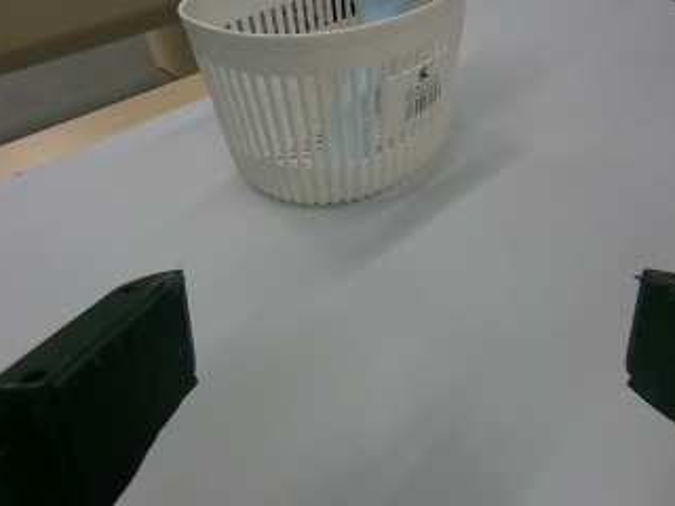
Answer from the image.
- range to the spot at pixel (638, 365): 0.083 meters.
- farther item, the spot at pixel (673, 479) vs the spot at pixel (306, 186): The spot at pixel (306, 186).
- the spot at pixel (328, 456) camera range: 0.173 meters.
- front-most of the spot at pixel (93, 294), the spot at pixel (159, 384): The spot at pixel (159, 384).
